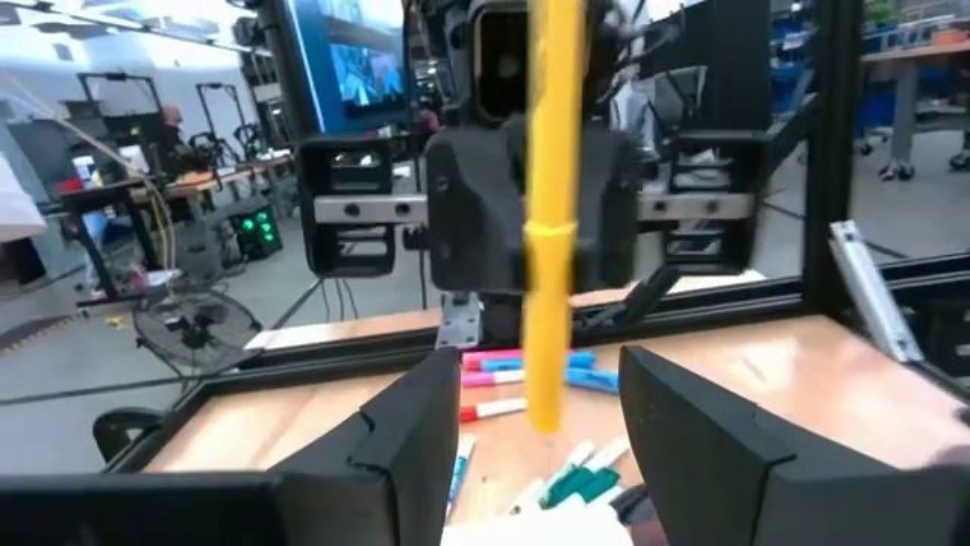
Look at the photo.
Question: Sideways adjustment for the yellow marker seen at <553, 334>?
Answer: right 7 millimeters

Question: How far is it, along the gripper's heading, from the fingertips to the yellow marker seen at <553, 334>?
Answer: roughly 22 millimeters

